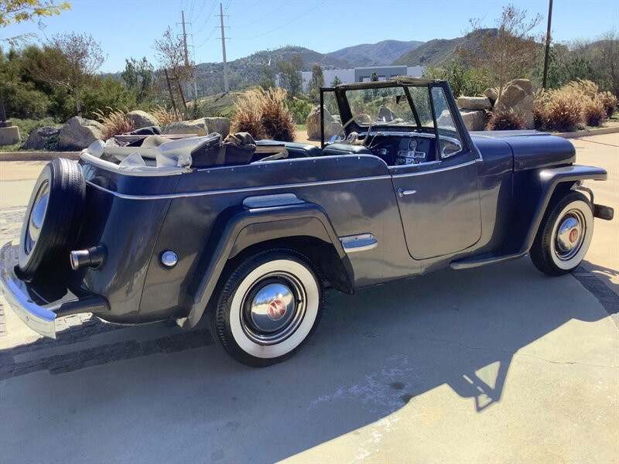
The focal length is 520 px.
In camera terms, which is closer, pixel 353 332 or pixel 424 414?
pixel 424 414

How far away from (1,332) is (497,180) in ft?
12.6

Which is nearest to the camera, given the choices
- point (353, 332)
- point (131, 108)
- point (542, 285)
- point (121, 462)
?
point (121, 462)

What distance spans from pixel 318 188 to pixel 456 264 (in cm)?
134

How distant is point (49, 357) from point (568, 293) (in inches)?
154

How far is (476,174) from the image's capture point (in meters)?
3.91

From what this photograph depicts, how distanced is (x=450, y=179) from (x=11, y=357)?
319 centimetres

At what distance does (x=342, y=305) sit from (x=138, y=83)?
2609 centimetres

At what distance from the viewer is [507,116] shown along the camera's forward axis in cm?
1476

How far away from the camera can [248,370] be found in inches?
126

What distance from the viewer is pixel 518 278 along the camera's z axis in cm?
460

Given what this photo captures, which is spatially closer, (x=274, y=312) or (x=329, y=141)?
(x=274, y=312)

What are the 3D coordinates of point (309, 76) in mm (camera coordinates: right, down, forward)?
(56, -22344, 75250)

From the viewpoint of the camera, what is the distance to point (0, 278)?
312 centimetres

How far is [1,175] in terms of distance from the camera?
1024cm

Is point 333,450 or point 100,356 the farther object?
point 100,356

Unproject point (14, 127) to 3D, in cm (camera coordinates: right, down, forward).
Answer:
(-823, -292, 1456)

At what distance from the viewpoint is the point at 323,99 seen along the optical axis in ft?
15.6

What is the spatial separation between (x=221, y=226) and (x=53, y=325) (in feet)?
3.16

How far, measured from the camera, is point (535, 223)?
13.4ft

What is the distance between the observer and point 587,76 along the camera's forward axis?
2414cm

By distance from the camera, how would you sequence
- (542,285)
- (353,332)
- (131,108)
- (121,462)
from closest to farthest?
(121,462), (353,332), (542,285), (131,108)

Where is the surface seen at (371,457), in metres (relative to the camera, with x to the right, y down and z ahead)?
(0.29, 1.06, 2.46)
